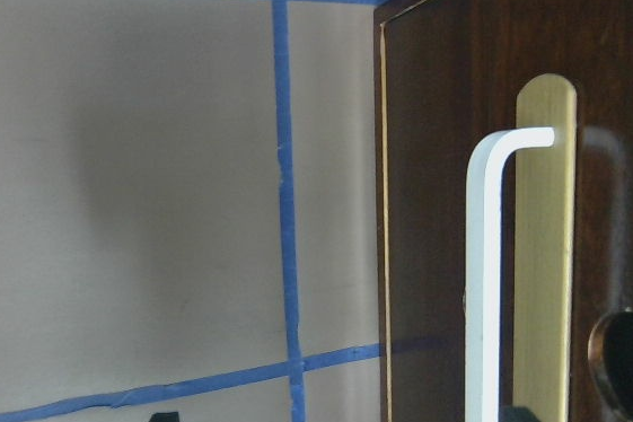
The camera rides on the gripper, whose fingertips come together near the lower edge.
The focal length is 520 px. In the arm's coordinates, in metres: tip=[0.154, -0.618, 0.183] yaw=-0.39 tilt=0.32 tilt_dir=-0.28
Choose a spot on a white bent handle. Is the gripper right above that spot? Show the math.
White bent handle: pixel (488, 160)
Spot straight below the gripper: (229, 303)
Error right in the image ≈ 0.072 m
Error up in the image ≈ 0.080 m
Image right, in the arm's axes = (cos(yaw), sin(yaw)) = (cos(-0.39), sin(-0.39)) = (0.925, -0.380)
Image up, in the arm's axes = (-sin(yaw), cos(yaw)) = (0.380, 0.925)
Move = error right · image right + error up · image up = 0.072 · (0.925, -0.380) + 0.080 · (0.380, 0.925) = (0.097, 0.047) m
New position = tip + move = (0.154, -0.618) + (0.097, 0.047) = (0.251, -0.571) m
Distance to move = √(0.097² + 0.047²) = 0.108 m
Lined up (within 0.02 m)? 0.108 ≥ 0.02, so no
